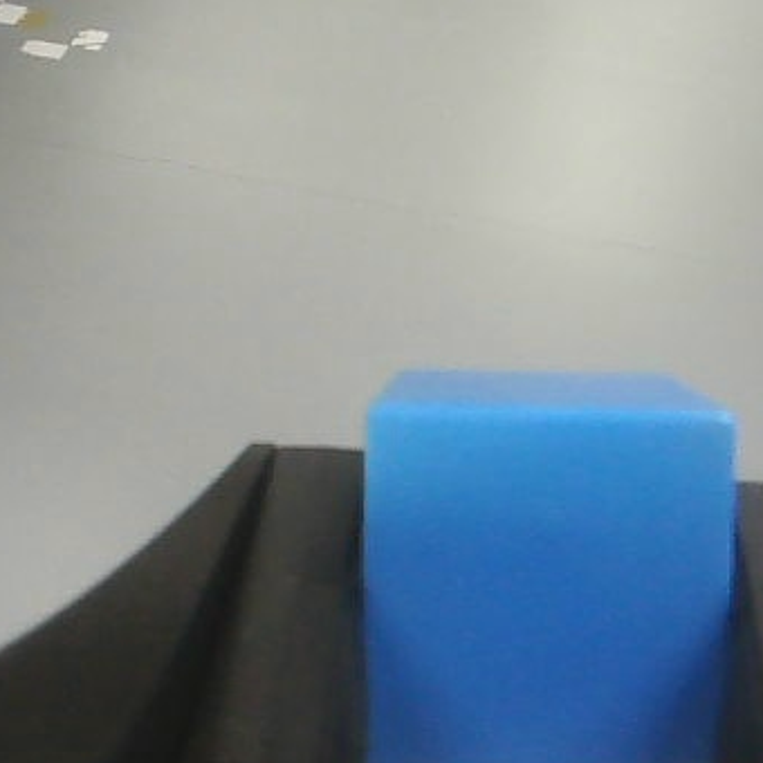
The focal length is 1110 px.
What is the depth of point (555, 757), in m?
0.120
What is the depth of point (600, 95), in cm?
206.5
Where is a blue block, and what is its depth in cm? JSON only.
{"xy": [550, 541], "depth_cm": 11.4}
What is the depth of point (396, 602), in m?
0.110
